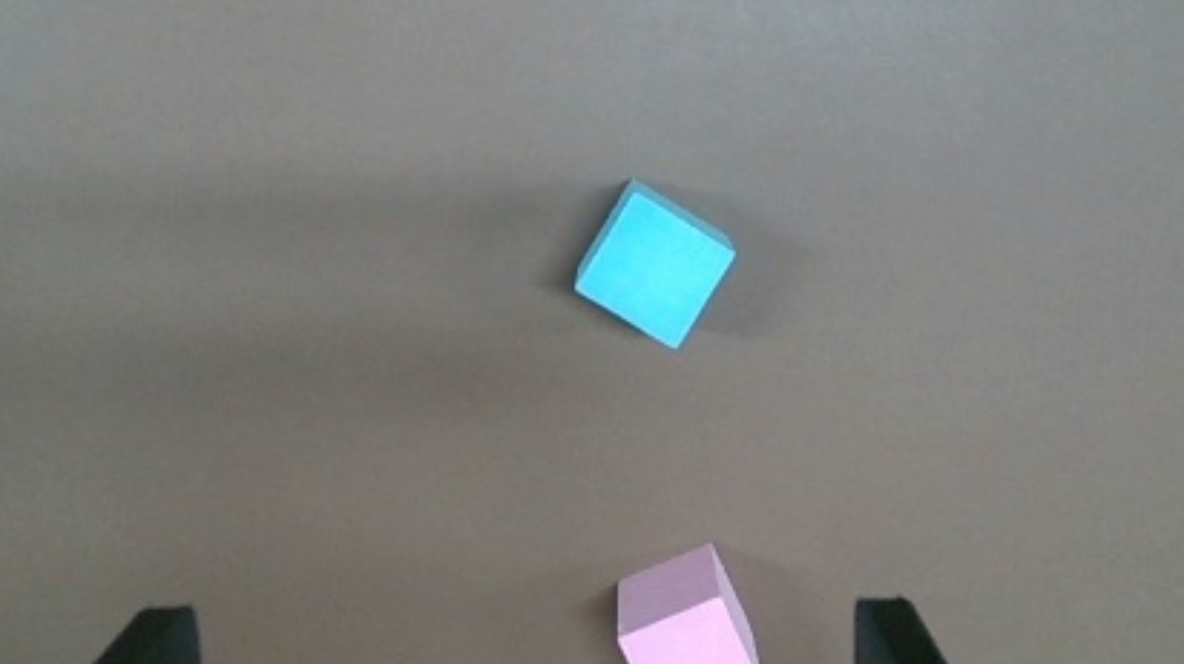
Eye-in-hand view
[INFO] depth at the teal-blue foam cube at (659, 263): 21.9in
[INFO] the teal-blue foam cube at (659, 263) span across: 2.4in
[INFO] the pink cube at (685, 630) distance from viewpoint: 22.8in
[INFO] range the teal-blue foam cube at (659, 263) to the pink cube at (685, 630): 7.7in
